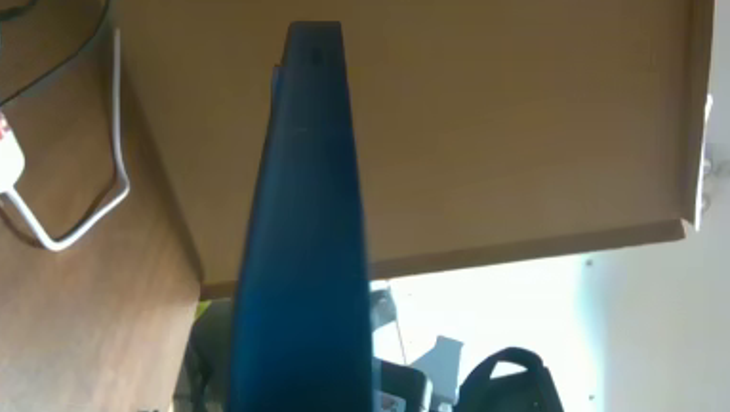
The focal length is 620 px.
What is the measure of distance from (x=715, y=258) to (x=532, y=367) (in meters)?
2.846

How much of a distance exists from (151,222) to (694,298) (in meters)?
2.713

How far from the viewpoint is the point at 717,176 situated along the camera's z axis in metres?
2.578

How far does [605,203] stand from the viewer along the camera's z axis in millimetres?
961

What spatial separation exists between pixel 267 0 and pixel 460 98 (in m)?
0.293

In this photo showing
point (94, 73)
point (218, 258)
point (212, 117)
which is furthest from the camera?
point (218, 258)

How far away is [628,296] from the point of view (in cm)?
286.9

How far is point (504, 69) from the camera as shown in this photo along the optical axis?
84.9 cm

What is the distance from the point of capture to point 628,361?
304.9 cm

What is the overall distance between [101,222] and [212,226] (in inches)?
11.53

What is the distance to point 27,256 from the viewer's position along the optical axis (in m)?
0.546

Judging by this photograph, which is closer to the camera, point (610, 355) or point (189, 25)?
point (189, 25)

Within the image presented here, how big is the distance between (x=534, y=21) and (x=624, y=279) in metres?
2.283

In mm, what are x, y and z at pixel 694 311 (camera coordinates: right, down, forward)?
(1487, 479, 2900)

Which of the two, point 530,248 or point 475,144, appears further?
point 530,248

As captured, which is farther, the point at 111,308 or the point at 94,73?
the point at 94,73

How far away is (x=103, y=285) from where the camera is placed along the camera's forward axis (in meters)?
0.679

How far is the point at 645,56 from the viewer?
0.843 metres

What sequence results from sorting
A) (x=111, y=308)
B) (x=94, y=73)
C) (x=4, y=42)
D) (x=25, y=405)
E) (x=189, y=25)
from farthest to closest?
(x=189, y=25)
(x=94, y=73)
(x=111, y=308)
(x=4, y=42)
(x=25, y=405)

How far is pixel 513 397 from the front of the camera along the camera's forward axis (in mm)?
296

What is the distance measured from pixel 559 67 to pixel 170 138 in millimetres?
560

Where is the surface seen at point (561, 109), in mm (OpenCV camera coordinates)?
(271, -134, 880)

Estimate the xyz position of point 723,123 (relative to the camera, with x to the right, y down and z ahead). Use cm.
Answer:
(137.8, -32.1, 246.7)
